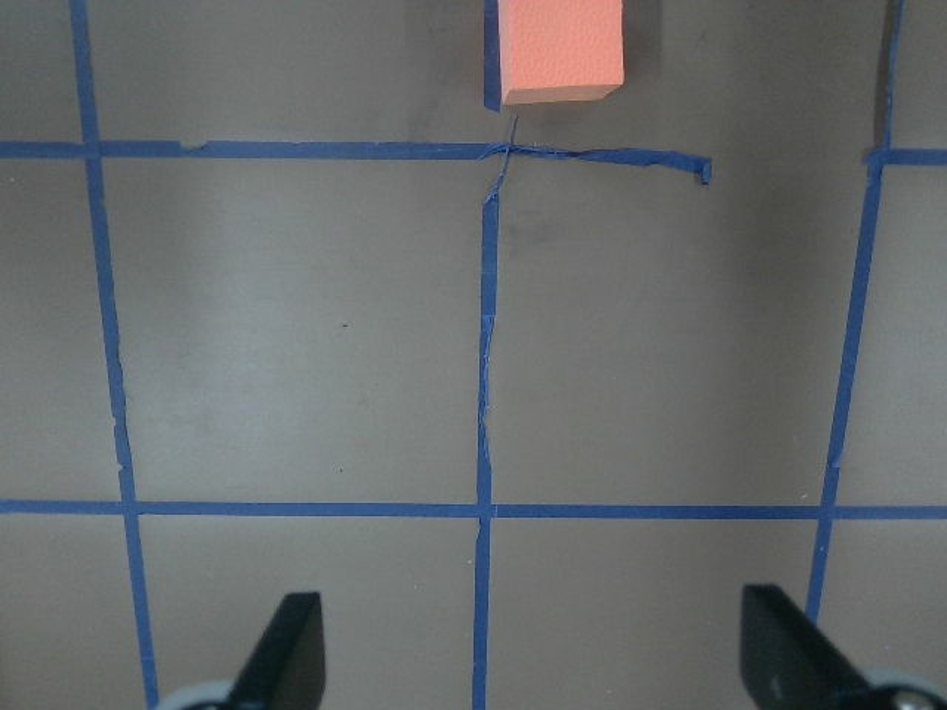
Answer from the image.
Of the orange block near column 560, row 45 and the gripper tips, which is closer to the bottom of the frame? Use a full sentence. The gripper tips are nearer the bottom of the frame than the orange block near column 560, row 45.
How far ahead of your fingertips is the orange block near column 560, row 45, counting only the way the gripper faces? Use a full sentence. Along the tool axis, the orange block near column 560, row 45 sits beyond the tool tip by 8 in.
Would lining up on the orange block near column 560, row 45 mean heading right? yes
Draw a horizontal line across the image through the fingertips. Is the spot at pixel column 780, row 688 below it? Yes.
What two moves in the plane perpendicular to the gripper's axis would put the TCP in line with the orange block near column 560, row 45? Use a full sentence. To line the gripper up with the orange block near column 560, row 45 in its own frame, it should move 1 in right and 8 in up.
